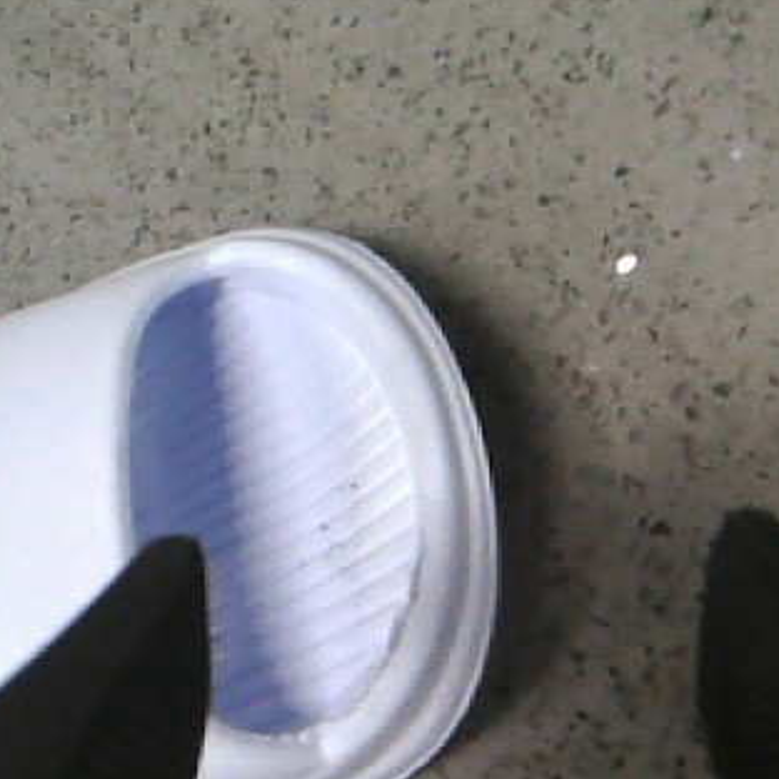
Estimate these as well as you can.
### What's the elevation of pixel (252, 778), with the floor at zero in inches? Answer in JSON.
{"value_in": 1.1}

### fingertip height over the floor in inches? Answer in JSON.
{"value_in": 2.4}

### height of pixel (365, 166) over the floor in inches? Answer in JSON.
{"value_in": 0.0}

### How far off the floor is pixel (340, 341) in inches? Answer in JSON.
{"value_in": 0.9}

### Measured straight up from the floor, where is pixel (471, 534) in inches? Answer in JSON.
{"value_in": 1.0}

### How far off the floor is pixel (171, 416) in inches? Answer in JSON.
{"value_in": 1.1}

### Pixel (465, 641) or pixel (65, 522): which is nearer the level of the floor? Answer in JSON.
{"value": "pixel (465, 641)"}

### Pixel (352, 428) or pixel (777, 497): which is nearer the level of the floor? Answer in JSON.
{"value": "pixel (777, 497)"}

